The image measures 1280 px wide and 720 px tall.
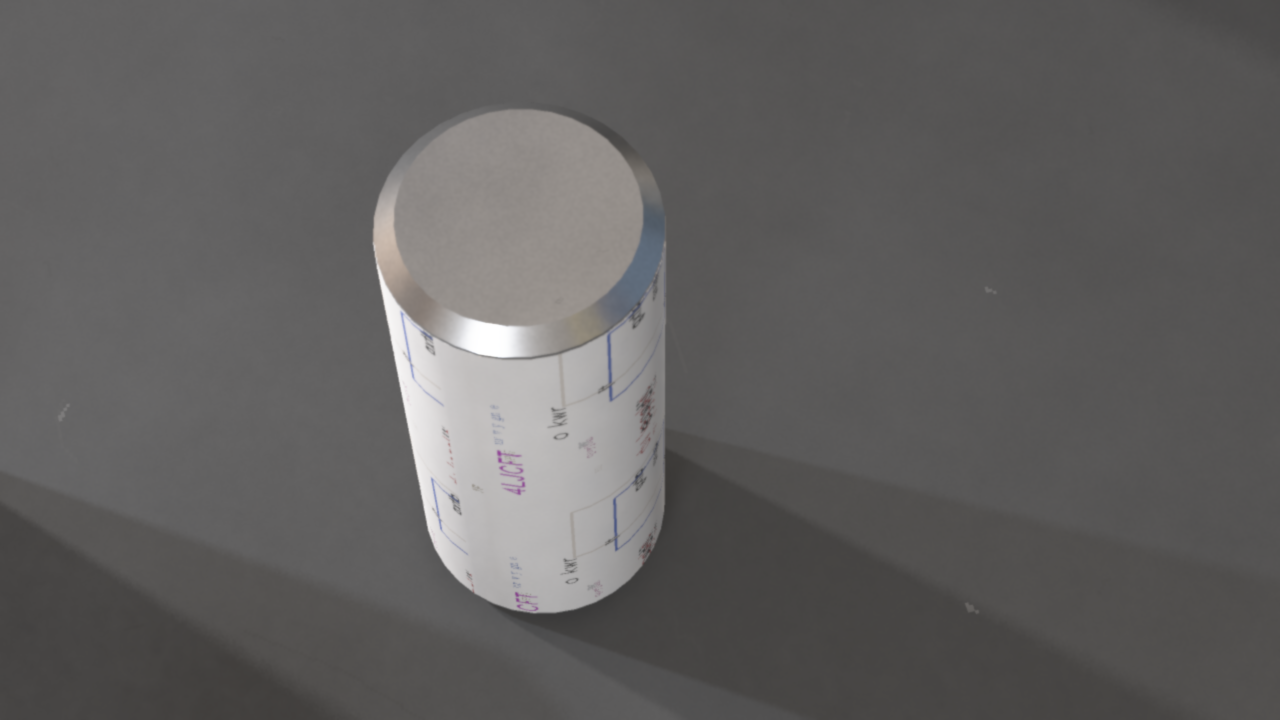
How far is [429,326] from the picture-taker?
0.48 m

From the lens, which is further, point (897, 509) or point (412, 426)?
point (897, 509)

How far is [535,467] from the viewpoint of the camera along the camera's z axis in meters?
0.52

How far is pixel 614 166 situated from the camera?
1.618 feet

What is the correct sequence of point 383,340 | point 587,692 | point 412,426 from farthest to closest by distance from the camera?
point 383,340, point 587,692, point 412,426

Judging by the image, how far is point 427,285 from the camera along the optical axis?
0.48 metres

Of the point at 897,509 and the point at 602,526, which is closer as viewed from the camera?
the point at 602,526

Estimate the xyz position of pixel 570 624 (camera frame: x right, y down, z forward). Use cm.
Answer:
(-1.5, 5.8, 59.7)

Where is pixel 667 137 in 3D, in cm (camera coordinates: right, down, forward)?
(0.7, -5.3, 65.2)

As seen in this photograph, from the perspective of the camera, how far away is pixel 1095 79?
2.160 feet

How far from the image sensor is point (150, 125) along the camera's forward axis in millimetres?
654

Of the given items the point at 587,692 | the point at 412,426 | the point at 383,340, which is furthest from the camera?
the point at 383,340

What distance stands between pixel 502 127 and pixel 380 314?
0.466 ft

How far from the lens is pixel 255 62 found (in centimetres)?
66.2

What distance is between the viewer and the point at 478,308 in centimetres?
48.0

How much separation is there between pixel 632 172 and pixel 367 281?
156 mm

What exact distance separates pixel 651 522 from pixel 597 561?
0.02 m

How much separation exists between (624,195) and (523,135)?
22 millimetres

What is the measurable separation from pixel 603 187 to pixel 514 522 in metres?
0.09

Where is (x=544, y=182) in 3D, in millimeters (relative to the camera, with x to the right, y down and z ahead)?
(-17, -32, 492)

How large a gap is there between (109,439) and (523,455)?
5.50 inches

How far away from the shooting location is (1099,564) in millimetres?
602
